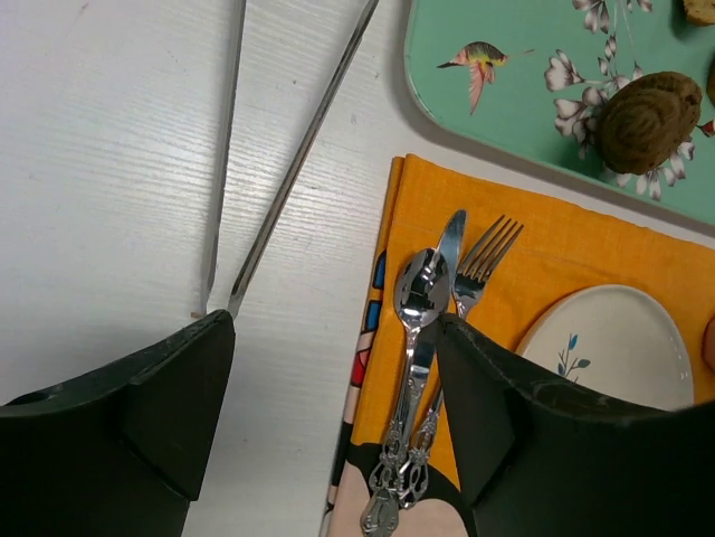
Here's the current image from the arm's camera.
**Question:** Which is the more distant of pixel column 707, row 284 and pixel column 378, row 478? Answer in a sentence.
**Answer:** Between pixel column 378, row 478 and pixel column 707, row 284, the one that lies farther from the camera is pixel column 707, row 284.

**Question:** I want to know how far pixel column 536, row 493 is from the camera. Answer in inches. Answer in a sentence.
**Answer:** In camera coordinates, pixel column 536, row 493 has a depth of 2.8 inches.

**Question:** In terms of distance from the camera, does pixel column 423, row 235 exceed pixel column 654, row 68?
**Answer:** No

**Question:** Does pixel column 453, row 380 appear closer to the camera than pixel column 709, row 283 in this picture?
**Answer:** Yes

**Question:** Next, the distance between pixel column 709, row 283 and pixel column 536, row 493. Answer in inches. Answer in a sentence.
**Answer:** Going straight from pixel column 709, row 283 to pixel column 536, row 493 covers 17.5 inches.

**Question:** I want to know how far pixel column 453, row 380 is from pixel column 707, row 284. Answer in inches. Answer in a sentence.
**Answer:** The actual distance between pixel column 453, row 380 and pixel column 707, row 284 is close to 15.8 inches.

